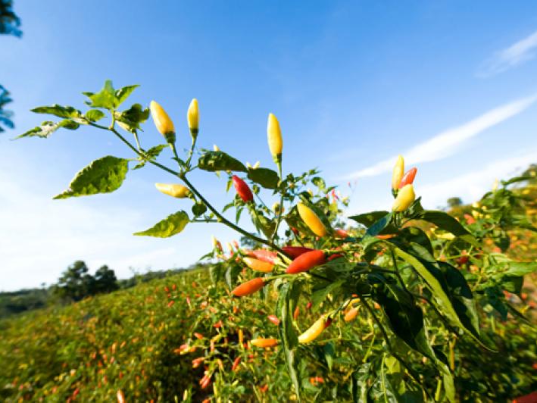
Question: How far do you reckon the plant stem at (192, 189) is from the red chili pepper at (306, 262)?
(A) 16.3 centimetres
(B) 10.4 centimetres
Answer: B

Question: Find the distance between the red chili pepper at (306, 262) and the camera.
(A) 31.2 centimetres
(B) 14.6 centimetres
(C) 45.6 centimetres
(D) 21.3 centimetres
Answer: D

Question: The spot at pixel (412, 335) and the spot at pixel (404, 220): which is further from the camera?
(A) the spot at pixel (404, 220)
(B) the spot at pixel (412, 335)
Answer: A

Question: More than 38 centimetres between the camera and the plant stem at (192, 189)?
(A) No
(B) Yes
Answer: A

